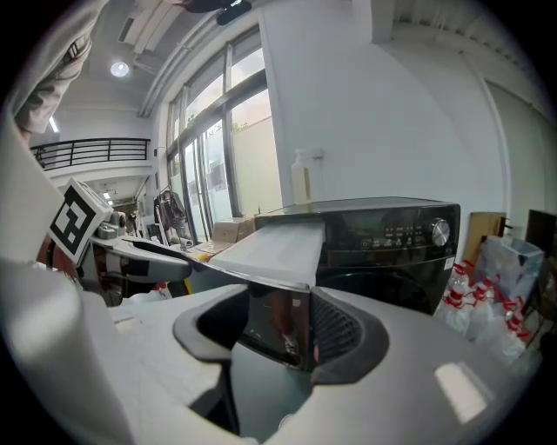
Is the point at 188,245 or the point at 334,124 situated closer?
the point at 334,124

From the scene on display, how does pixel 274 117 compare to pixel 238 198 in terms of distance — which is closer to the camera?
pixel 274 117

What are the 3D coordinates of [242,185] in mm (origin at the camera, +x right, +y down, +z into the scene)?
(-541, -540, 1772)

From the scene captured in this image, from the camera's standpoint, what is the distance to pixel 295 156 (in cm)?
106.3

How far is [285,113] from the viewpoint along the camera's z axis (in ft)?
3.251

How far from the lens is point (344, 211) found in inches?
10.57

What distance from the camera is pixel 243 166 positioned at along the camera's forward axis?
5.555 ft

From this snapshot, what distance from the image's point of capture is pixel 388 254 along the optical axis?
0.242m

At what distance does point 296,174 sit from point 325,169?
0.460 m

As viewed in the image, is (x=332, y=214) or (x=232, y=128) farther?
(x=232, y=128)

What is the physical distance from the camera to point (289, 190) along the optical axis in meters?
1.147

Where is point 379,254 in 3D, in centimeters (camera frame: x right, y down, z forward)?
(21.9, 6.8, 25.1)

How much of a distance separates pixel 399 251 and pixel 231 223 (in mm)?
1413

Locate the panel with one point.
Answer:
[279, 327]

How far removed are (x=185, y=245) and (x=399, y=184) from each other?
131.88 inches

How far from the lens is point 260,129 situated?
145.7 centimetres

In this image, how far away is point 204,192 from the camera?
2.132 m

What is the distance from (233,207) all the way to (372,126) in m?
1.856
